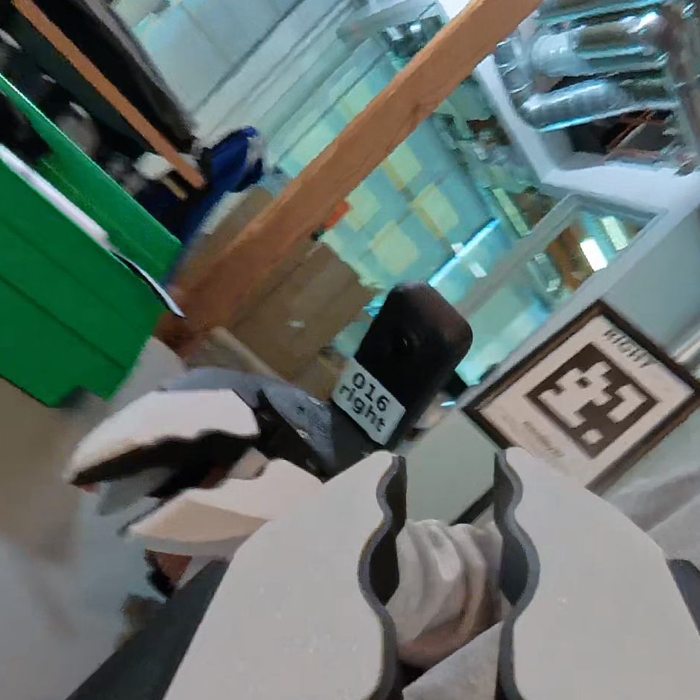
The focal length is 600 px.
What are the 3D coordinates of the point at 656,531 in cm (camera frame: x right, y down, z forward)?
(20.0, 11.6, 34.9)

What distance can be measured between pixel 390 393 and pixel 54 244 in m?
0.20

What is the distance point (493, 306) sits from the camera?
5060 millimetres

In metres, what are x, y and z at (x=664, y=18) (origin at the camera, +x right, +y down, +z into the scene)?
(1.259, -1.257, 2.546)

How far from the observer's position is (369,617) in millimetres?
77

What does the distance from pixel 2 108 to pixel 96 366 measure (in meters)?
0.13

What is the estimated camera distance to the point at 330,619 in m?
0.08

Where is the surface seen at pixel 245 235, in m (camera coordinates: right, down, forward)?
(-0.416, -0.454, 2.995)

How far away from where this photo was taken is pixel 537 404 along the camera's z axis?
0.91m

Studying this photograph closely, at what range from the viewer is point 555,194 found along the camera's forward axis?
4504 millimetres

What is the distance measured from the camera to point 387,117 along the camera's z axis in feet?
9.59

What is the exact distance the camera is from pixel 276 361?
4.75 m

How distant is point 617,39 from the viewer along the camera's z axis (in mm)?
2832

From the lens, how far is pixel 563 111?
3.89 m
